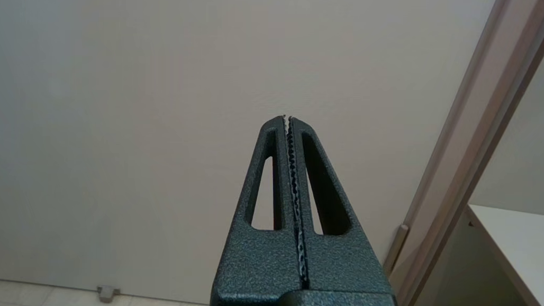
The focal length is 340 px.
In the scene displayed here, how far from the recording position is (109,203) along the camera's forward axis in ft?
2.111

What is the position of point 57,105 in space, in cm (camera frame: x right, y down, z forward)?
(-35.9, -8.0, 54.8)

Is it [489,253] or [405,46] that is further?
[489,253]

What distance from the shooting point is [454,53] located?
0.483 meters

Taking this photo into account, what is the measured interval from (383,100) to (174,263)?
1.719ft

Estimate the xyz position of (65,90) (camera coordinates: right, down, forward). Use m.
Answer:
(-0.337, -0.101, 0.535)

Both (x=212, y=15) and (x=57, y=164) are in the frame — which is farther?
(x=57, y=164)

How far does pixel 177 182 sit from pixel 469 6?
51.7cm

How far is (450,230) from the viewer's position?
60.1cm

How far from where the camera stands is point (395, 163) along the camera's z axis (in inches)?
22.52

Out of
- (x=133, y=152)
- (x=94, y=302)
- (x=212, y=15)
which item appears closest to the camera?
(x=212, y=15)

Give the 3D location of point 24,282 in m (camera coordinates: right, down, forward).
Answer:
(-0.589, 0.308, 0.780)

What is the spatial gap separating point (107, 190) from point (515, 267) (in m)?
0.657

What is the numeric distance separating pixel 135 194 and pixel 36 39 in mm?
302

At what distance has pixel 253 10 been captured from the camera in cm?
46.5

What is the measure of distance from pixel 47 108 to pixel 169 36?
0.258 m

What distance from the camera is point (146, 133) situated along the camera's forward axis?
56.6cm

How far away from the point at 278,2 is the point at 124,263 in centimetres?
61.3

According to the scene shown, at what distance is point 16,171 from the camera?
2.035 feet

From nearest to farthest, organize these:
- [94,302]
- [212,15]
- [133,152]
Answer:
1. [212,15]
2. [133,152]
3. [94,302]

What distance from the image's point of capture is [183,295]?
2.514ft

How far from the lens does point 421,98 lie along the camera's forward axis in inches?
20.31

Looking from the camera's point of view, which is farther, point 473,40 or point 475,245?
point 475,245
